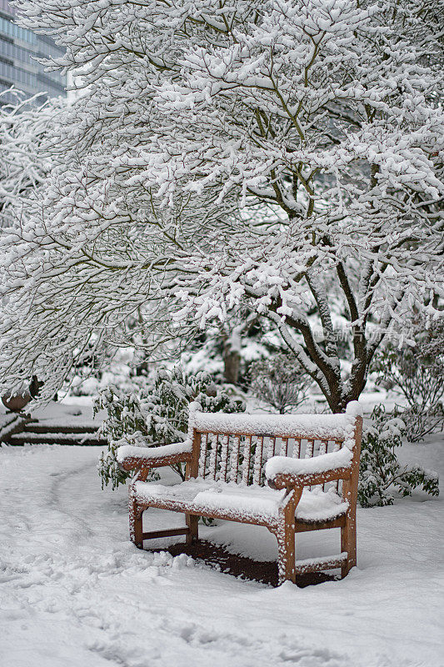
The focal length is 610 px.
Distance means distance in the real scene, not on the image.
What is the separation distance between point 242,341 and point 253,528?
16.0m

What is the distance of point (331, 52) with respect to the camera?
18.9ft

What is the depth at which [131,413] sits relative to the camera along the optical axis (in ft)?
19.7

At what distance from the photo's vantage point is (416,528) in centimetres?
482

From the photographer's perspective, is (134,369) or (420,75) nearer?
(420,75)

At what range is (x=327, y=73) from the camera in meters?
5.41

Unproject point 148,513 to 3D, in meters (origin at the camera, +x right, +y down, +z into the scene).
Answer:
(-0.71, 1.73, 5.90)

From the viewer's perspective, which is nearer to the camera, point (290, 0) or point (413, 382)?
point (290, 0)

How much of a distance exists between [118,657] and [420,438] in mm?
7061

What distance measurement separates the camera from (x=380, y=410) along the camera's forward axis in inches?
243

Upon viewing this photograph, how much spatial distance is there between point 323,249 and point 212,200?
6.15 ft

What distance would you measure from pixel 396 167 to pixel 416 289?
1264 millimetres

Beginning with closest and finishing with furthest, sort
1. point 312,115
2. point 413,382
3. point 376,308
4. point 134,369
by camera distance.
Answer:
point 376,308 < point 312,115 < point 413,382 < point 134,369

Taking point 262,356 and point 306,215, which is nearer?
point 306,215

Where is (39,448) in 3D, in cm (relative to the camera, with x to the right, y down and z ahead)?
(-318, 201, 1068)

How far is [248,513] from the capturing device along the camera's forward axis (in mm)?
3574

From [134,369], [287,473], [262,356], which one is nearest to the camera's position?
[287,473]

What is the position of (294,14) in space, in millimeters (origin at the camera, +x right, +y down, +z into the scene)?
(505, -2222, 4270)

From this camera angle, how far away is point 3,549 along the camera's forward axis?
416cm

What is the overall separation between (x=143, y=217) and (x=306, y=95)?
1.85 meters

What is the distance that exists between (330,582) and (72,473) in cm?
519

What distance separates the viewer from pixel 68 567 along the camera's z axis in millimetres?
3689

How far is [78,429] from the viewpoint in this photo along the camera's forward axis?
1184cm
